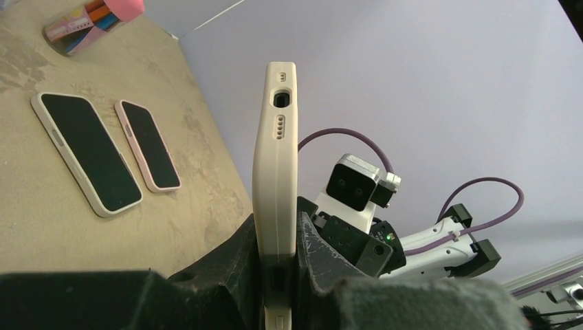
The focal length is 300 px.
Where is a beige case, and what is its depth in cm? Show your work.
Pixel: (273, 189)
Edge pixels: (252, 195), (296, 196)
Size in pixels = √((296 - 252)² + (196 - 195)²) = 44 px
Physical size ≈ 1.2 cm
Distance = focal length · physical size / size in pixels = 300 · 1.2 / 44 = 8.2 cm
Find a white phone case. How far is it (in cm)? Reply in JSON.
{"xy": [57, 139], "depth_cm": 30.7}
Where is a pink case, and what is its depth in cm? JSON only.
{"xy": [126, 126], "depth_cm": 42.6}
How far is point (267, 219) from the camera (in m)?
0.084
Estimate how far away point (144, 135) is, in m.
0.453
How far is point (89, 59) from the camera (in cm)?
43.1
